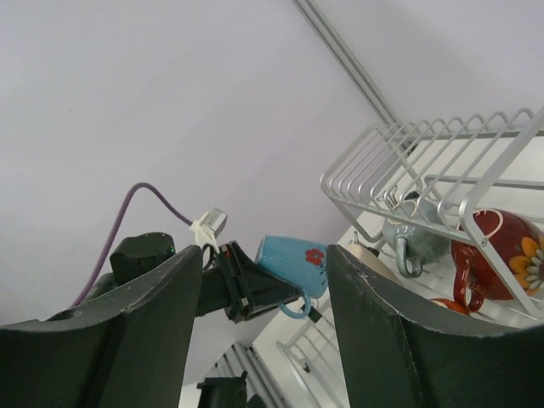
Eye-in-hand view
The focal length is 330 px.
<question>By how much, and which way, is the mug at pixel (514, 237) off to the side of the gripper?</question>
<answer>Looks like 286 mm right.</answer>
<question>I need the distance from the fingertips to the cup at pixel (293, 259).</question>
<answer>Close to 328 mm.</answer>
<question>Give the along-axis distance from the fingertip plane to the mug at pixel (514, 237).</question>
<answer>About 137 mm.</answer>
